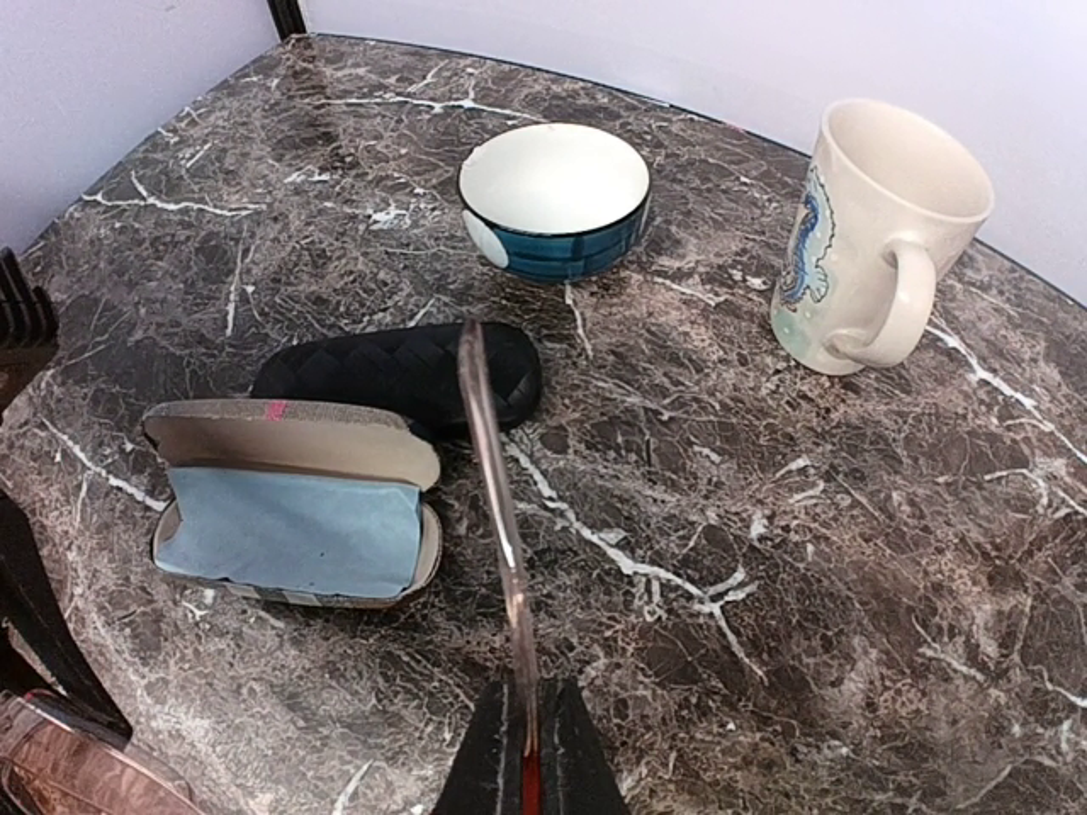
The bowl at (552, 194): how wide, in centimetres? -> Roughly 10.3 centimetres.
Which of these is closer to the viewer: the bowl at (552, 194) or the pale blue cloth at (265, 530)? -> The pale blue cloth.
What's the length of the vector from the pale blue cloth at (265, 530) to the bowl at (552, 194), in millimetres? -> Roughly 256 millimetres.
